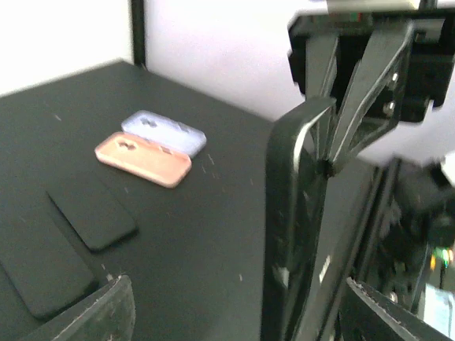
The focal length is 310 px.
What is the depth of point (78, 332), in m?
0.06
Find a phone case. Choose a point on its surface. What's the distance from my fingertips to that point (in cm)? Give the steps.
Where the fingertips would meet: pixel (237, 297), depth ≈ 9.6 cm
Phone case: pixel (146, 159), depth ≈ 53.3 cm
Forward = object depth − fingertip depth = 53.3 − 9.6 = 43.7 cm
Right of the fingertips ≈ -15.5 cm
Down from the fingertips ≈ -8.8 cm
Total distance = √(forward² + right² + down²) = √(43.7² + (-15.5)² + (-8.8)²) = 47.2 cm
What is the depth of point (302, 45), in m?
0.20
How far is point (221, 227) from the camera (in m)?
0.45
